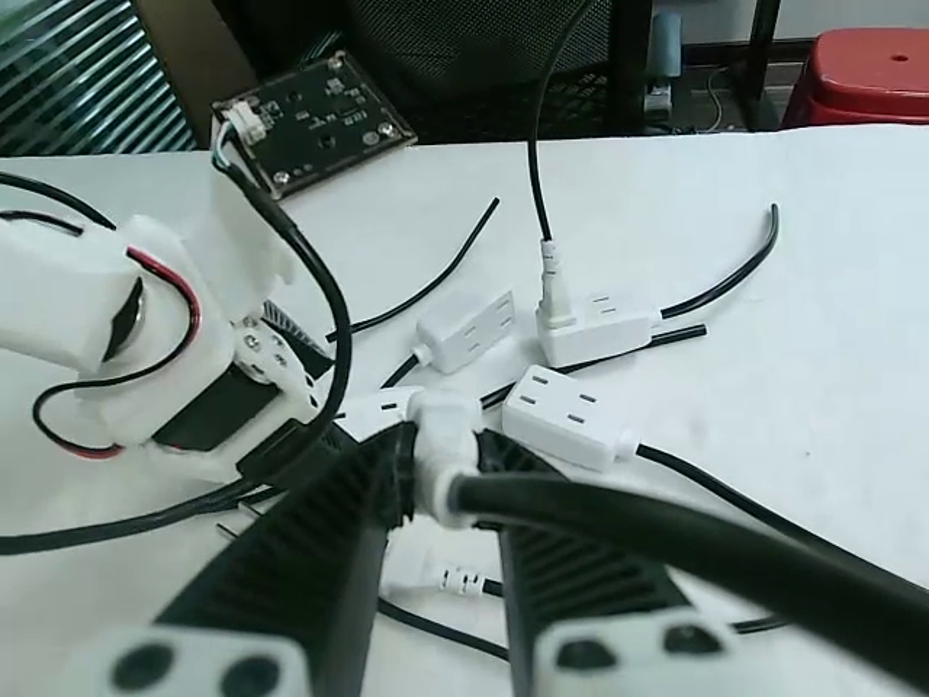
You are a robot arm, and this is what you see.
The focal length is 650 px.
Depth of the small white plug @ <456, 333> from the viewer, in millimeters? Depth: 291 mm.
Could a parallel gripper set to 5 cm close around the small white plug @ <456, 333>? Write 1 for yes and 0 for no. 1
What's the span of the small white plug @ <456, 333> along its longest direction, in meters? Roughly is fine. 0.05 m end to end.
